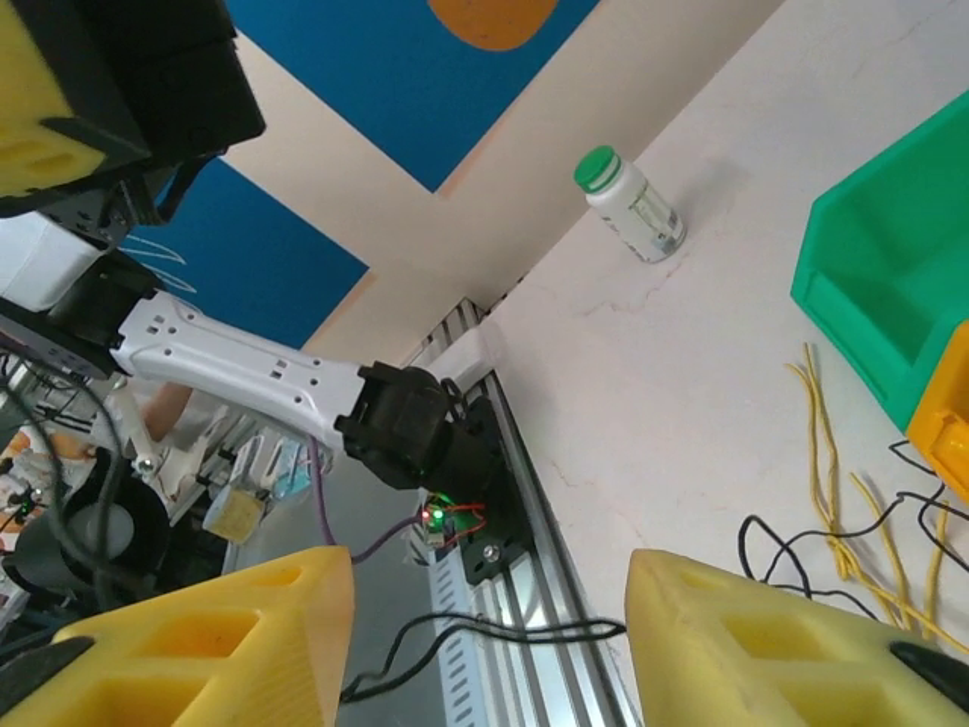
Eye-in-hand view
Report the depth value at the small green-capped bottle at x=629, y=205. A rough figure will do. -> 491 mm
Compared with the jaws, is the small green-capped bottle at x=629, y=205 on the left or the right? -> right
